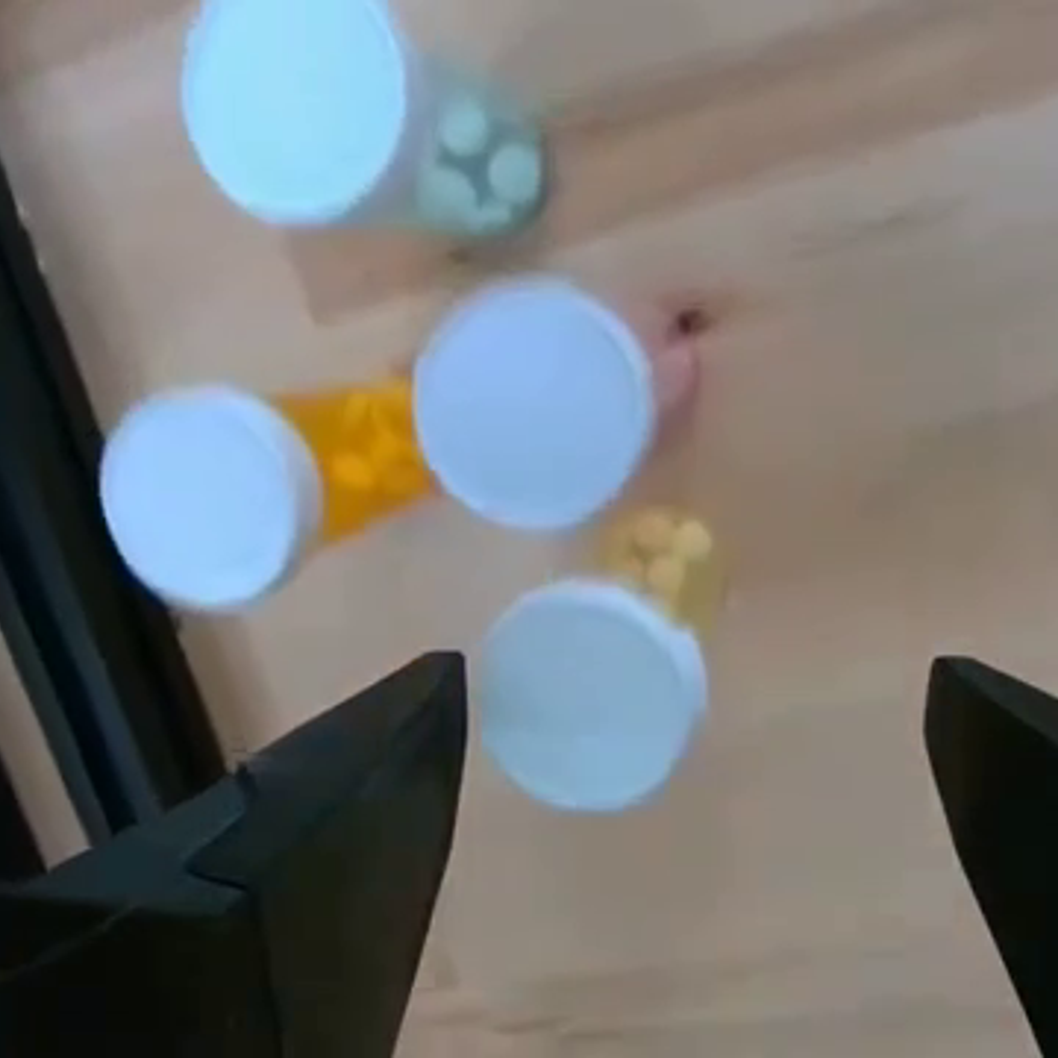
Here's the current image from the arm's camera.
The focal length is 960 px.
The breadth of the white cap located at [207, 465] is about 26 mm.
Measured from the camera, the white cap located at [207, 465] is 108 mm away.
